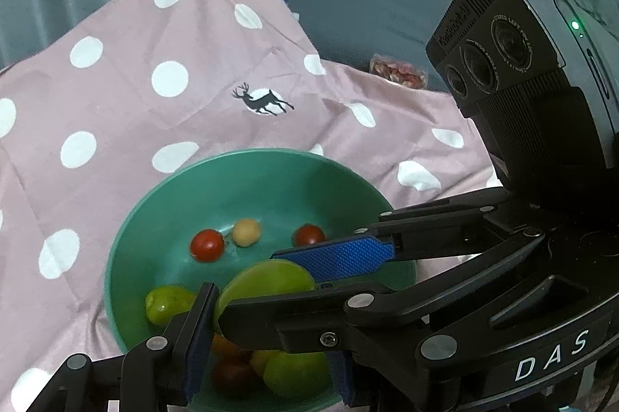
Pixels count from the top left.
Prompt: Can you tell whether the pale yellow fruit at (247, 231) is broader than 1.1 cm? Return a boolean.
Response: true

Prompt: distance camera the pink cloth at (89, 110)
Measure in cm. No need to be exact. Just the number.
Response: 38

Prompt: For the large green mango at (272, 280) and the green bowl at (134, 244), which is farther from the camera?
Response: green bowl

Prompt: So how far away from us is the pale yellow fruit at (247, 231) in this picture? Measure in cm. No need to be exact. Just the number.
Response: 25

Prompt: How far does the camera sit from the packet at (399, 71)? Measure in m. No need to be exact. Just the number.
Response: 0.45

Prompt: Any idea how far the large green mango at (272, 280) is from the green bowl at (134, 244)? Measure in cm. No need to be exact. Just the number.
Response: 14

